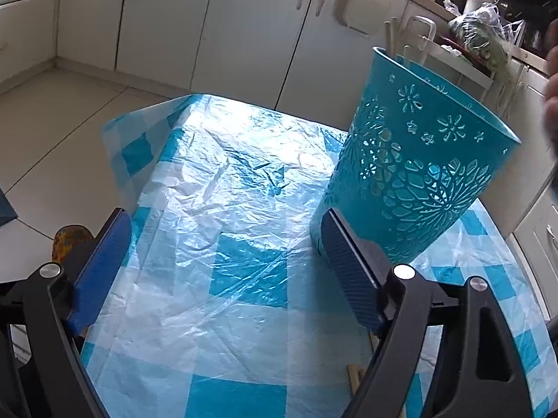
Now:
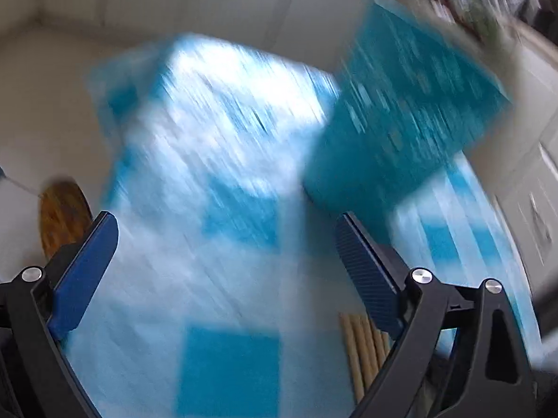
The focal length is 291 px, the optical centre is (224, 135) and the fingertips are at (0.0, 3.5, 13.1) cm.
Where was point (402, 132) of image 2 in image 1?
[404, 181]
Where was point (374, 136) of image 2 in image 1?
[379, 188]
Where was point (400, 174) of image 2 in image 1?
[405, 223]
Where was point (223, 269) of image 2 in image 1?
[230, 325]
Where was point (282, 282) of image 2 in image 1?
[290, 337]
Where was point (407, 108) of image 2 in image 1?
[410, 155]
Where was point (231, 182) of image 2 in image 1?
[239, 237]
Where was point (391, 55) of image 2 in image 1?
[393, 103]
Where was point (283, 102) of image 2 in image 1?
[294, 159]
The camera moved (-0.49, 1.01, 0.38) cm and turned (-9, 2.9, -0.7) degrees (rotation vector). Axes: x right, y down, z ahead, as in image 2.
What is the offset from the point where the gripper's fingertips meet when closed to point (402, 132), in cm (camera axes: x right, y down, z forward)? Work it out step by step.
Match in image 1: (404, 181)
Lens distortion: too large to triangulate
Estimated depth ~ 15.3 cm
Right of the camera ~ 10.8 cm
Down from the camera ~ -0.2 cm
Offset = (right, down, depth) - fingertips = (10.8, -0.2, 15.3) - (0.0, 3.5, 13.1) = (10.8, -3.7, 2.2) cm
Between the fingers? no
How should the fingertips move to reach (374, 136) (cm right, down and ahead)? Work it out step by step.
Match in image 1: (379, 188)
Lens distortion: too large to triangulate
Estimated depth ~ 16.9 cm
Right of the camera ~ 9.6 cm
Down from the camera ~ 0.1 cm
Offset = (right, down, depth) - fingertips = (9.6, 0.1, 16.9) - (0.0, 3.5, 13.1) = (9.6, -3.4, 3.8) cm
Between the fingers? no
